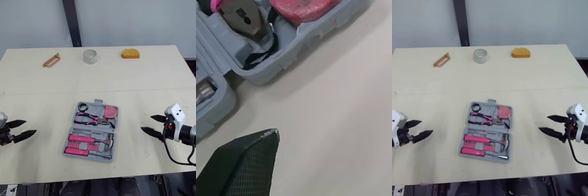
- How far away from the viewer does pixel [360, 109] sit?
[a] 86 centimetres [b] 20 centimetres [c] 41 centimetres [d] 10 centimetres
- b
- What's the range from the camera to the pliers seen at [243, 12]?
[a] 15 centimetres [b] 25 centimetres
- b
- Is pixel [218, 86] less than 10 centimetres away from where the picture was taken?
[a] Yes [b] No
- b
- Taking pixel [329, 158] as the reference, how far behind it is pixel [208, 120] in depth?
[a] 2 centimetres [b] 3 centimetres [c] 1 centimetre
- b
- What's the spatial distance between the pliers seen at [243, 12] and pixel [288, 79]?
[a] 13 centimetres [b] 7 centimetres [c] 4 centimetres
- b
